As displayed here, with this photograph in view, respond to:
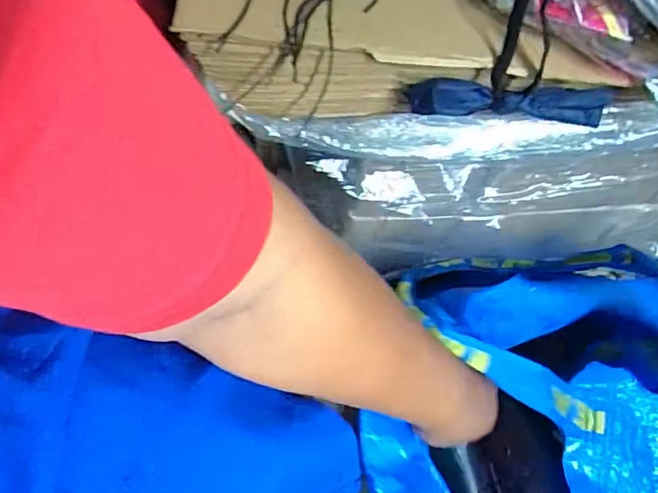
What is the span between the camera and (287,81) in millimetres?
324

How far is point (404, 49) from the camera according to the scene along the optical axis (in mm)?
310

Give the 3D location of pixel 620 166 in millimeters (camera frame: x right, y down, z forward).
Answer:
(192, -52, 352)

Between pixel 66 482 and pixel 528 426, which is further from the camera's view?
pixel 528 426

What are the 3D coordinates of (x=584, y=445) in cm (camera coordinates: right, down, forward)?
(20.6, 16.1, 43.3)

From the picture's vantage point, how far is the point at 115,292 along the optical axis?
171 millimetres

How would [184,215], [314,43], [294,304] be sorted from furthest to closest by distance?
[314,43] → [294,304] → [184,215]

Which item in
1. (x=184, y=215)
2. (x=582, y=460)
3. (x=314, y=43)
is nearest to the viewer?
(x=184, y=215)

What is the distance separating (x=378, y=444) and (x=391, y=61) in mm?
265

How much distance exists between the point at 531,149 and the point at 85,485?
1.006ft

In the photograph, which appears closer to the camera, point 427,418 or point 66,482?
point 66,482

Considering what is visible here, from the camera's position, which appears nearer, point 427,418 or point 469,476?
point 427,418

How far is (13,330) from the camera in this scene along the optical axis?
0.842 feet

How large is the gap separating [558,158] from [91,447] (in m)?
0.311

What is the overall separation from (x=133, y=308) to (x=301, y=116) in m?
0.197

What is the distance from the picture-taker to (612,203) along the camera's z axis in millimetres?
443

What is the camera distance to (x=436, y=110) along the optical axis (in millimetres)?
325

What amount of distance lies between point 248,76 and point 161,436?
0.681ft

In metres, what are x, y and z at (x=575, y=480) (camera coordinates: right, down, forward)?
(0.196, 0.185, 0.424)

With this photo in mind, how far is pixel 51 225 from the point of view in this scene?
5.53 inches

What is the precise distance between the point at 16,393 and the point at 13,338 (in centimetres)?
3.0

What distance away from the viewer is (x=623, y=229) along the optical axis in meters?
0.472

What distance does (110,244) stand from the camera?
156 millimetres
